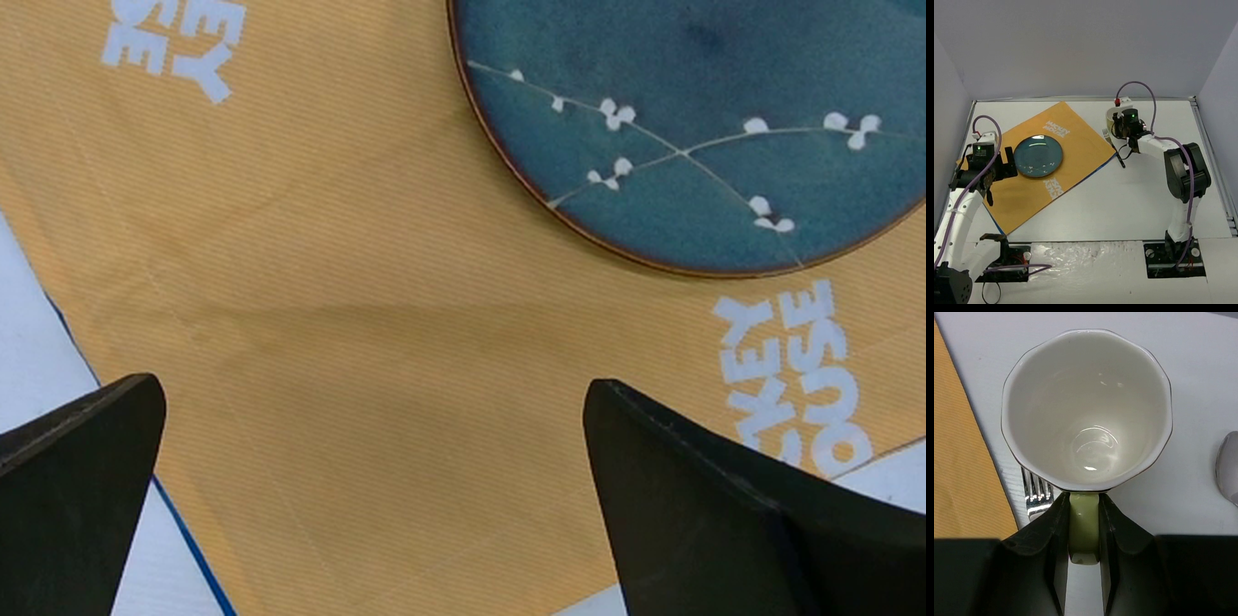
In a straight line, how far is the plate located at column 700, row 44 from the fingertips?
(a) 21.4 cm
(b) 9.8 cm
a
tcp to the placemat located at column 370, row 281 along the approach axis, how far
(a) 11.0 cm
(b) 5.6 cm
a
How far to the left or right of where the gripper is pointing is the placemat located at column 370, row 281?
0.7 cm to the left.
